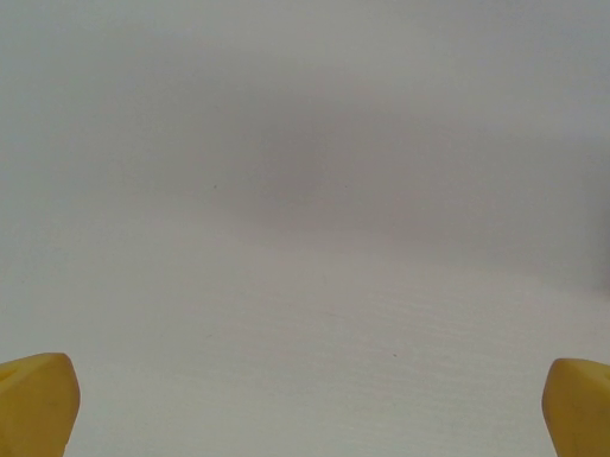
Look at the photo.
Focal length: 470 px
Tell me the distance from the camera to the point at x=565, y=201. A rough figure will do. About 11in
Report the depth value at the point at x=375, y=427. A rough figure will do. About 9in
How far into the scene is the point at x=356, y=360, counting from the camera? A rough figure will do. About 10in
The point at x=565, y=201 and the point at x=414, y=343: distance? A rough figure will do. About 5in
Is the separation between the point at x=306, y=331 and the camera under 6.5in? True or false? False
Need depth of the point at x=414, y=343 from the camera. A rough figure will do. About 10in
How far off is the point at x=58, y=437 from the point at x=415, y=375? A rough figure will do. About 7in
Okay, the point at x=58, y=437 versus the point at x=415, y=375: which one's closer to the camera? The point at x=58, y=437
